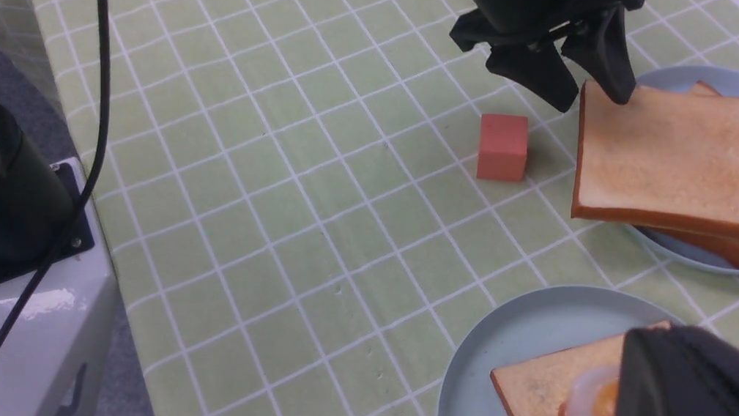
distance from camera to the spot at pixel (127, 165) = 0.541 meters
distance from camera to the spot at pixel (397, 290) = 0.464 meters
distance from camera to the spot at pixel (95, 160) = 0.476 meters
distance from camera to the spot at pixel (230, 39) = 0.614 meters
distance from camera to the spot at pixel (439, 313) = 0.452 meters
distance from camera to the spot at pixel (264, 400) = 0.428 meters
